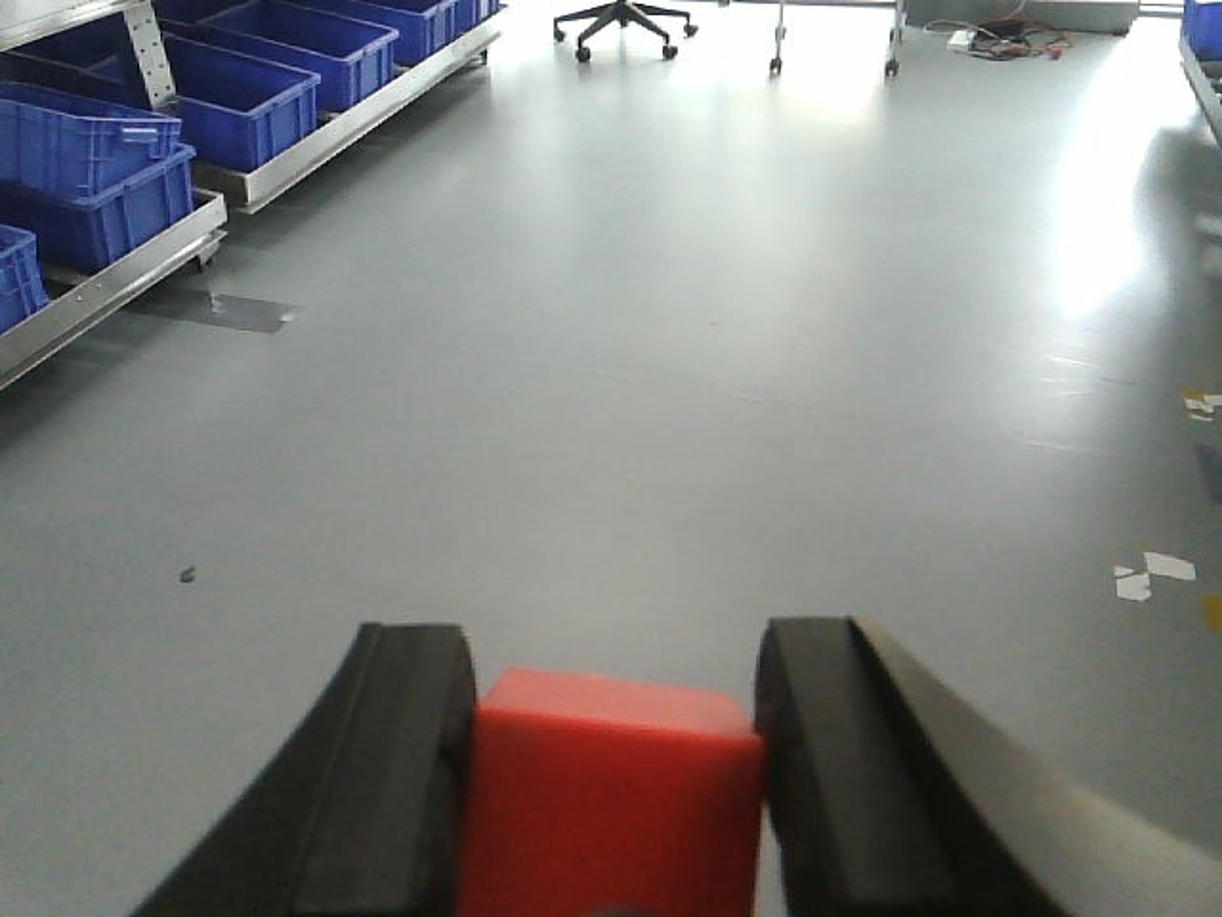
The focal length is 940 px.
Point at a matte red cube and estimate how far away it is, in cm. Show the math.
Position in the image: (617, 793)
Opposite edges: (470, 790), (759, 815)
Apparent size = √((759 - 470)² + (815 - 790)²) = 290 px
Actual size ≈ 3.3 cm
Depth = focal length · actual size / apparent size = 940 · 3.3 / 290 = 10.7 cm
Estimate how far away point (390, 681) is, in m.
0.10
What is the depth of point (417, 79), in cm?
312.7
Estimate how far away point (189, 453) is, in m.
1.83
